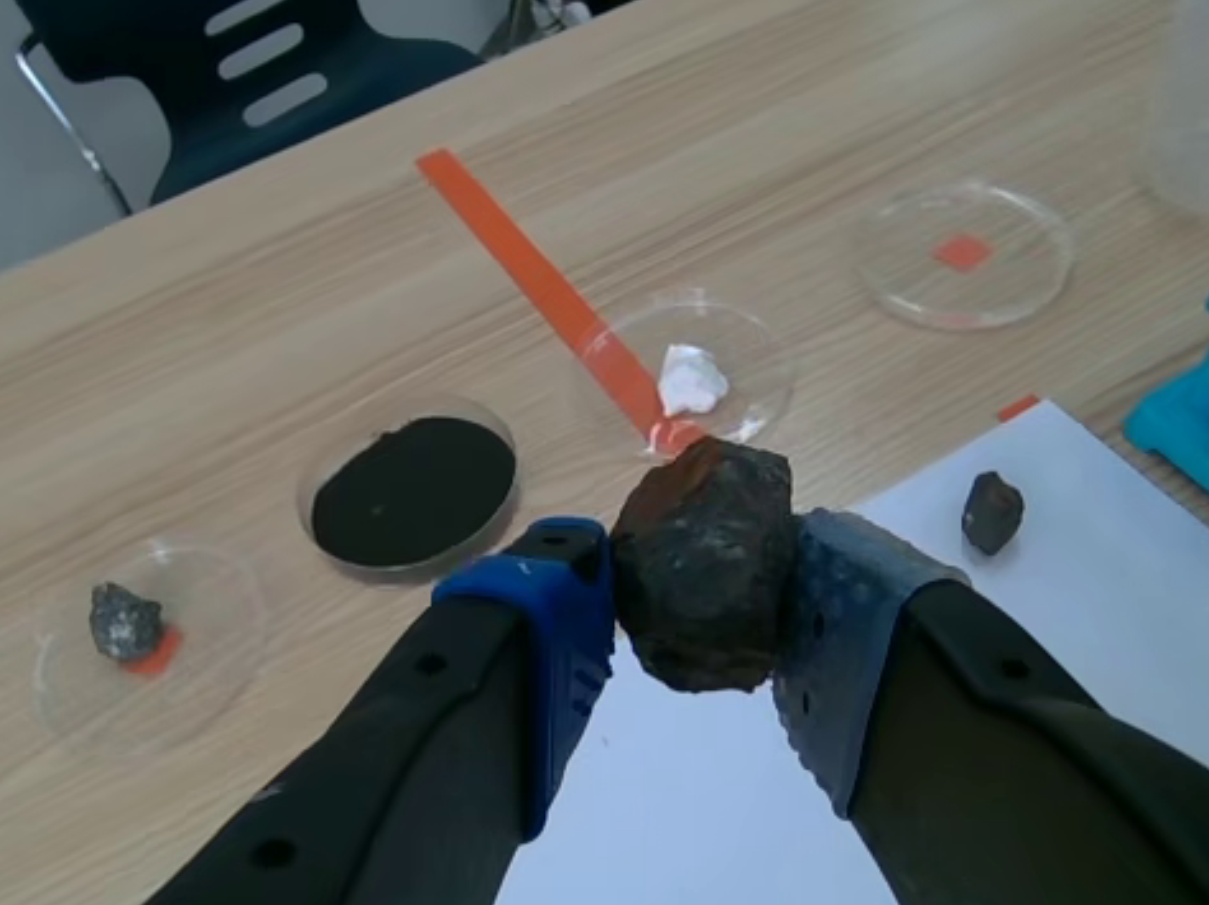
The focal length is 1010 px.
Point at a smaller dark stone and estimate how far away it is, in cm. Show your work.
Position in the image: (993, 508)
Edges: (970, 540), (1011, 487)
Size in pixels = sqrt((1011 - 970)^2 + (540 - 487)^2) = 67 px
Actual size: about 2.2 cm
Depth = focal length * actual size / size in pixels = 1010 * 2.2 / 67 = 33.2 cm
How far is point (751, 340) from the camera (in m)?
0.426
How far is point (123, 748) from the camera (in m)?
0.350
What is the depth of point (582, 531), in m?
0.140
